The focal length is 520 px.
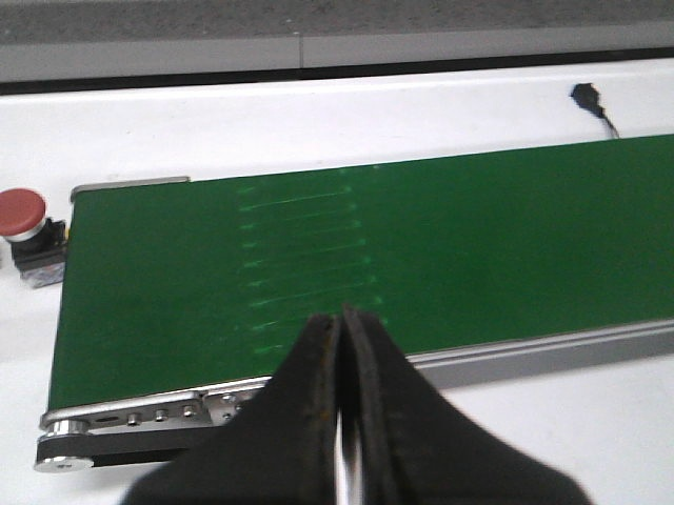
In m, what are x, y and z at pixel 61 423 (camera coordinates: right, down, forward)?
(-0.141, 0.099, 0.266)

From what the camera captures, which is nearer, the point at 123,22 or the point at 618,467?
the point at 618,467

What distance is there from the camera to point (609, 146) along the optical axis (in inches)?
16.01

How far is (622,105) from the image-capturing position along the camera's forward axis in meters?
0.541

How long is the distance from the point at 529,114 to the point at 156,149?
0.363m

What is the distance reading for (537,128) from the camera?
513mm

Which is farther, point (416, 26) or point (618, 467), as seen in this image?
point (416, 26)

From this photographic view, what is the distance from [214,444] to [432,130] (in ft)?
1.525

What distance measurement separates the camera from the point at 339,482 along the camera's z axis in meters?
0.103

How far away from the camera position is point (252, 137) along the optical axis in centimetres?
48.3

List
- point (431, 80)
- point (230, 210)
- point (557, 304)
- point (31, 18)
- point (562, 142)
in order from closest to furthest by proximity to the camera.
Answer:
point (557, 304)
point (230, 210)
point (31, 18)
point (562, 142)
point (431, 80)

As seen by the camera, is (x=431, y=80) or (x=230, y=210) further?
(x=431, y=80)

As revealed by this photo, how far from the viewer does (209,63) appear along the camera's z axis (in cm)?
51.1

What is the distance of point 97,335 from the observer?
294mm

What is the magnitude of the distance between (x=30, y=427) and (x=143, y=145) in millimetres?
245

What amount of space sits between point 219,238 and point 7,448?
18.0cm

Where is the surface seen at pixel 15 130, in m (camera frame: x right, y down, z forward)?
(-0.290, -0.088, 0.468)

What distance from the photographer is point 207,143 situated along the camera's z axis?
1.554 ft

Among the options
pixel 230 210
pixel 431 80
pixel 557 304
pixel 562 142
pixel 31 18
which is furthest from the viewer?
pixel 431 80

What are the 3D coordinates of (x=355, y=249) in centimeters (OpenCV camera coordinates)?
(1.1, 1.4, 33.9)

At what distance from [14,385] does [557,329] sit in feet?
1.140

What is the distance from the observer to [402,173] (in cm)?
38.0

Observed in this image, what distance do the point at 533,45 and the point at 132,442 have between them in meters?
0.529
